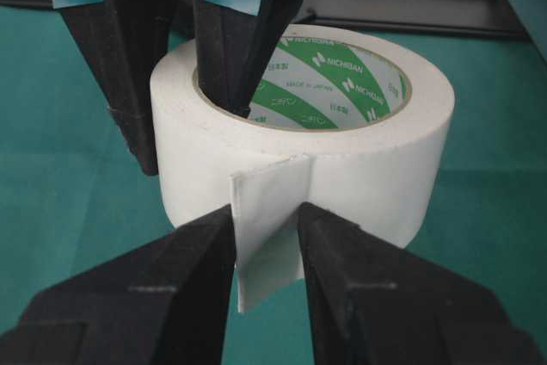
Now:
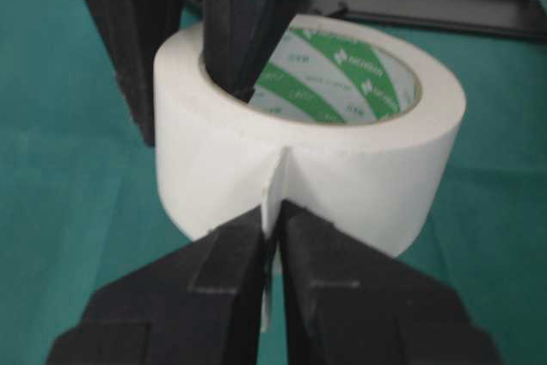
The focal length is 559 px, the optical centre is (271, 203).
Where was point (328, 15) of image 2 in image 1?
[298, 21]
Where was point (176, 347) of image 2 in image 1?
on the gripper
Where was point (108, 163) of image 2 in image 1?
[84, 181]
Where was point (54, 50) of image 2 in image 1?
[24, 68]
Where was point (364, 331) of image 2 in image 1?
on the gripper
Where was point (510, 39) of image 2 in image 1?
[481, 38]
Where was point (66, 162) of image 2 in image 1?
[41, 181]
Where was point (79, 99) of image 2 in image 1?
[52, 117]
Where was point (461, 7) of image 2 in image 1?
[431, 9]
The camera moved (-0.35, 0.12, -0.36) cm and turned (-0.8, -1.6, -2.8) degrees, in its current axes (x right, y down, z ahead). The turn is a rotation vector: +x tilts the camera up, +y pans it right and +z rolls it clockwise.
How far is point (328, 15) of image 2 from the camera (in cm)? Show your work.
Same point in image 1: (298, 21)
Lens distortion: small
Corrected for the turn = (298, 21) rotated by (0.8, 1.6, 2.8) degrees = (323, 14)
Shift in x = 323 − 328 = -5 px, too small to triangulate
Estimated depth ≈ 63.5 cm
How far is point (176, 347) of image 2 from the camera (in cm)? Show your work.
Same point in image 1: it moves with the camera, so can't triangulate
Estimated depth ≈ 8.1 cm
